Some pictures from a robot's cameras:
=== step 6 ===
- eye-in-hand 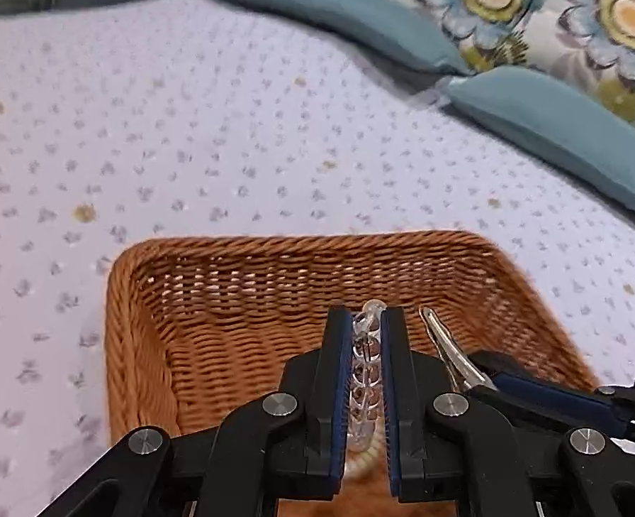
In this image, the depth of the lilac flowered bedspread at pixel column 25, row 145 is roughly 36.3 centimeters.
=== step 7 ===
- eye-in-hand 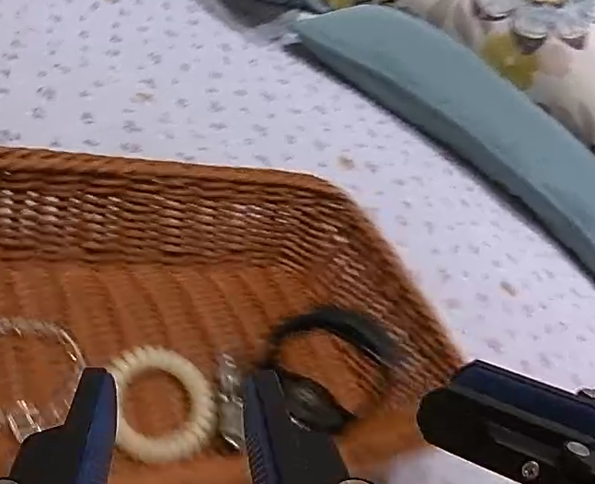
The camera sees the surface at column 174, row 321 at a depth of 30.0 centimeters.
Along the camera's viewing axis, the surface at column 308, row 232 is 38.3 centimeters out.
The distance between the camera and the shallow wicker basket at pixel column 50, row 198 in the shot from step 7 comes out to 27.0 centimeters.
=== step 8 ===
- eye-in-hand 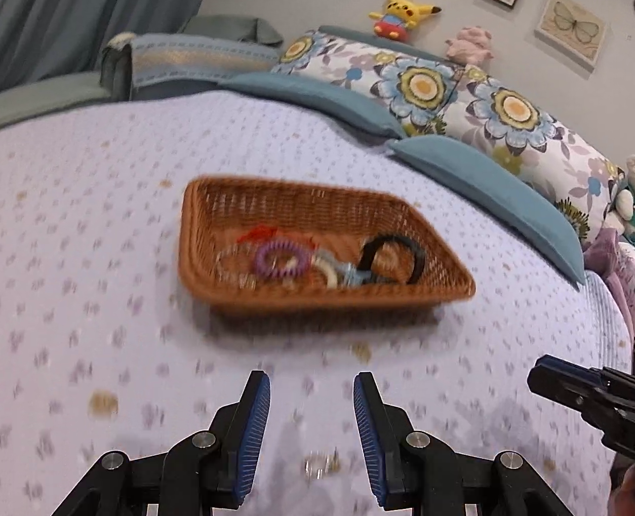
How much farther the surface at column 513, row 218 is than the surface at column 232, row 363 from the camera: 45.7 centimeters.
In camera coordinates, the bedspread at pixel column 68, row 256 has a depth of 23.7 centimeters.
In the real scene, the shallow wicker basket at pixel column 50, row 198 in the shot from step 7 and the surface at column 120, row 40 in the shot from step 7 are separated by 37.7 centimeters, point to point.
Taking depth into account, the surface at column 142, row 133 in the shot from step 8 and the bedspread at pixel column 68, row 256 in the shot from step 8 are 41.6 centimeters apart.
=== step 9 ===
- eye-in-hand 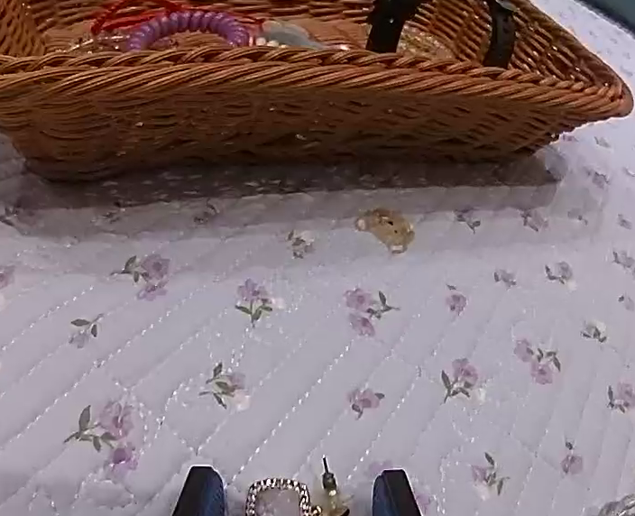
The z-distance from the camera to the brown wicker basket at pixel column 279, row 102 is 17.3 centimeters.
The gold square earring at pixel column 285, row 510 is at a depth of 11.8 centimeters.
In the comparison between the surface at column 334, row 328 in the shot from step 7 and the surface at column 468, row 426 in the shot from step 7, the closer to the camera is the surface at column 468, row 426 in the shot from step 7.
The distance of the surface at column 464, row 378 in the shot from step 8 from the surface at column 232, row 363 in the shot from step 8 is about 22.5 centimeters.
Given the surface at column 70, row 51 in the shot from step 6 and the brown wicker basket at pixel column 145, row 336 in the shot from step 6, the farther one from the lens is the surface at column 70, row 51 in the shot from step 6.
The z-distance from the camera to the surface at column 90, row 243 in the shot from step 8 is 26.4 centimeters.
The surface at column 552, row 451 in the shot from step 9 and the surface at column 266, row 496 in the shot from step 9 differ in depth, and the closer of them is the surface at column 266, row 496 in the shot from step 9.
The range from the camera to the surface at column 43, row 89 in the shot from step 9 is 13.1 centimeters.
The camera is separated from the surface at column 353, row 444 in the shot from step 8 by 19.2 centimeters.
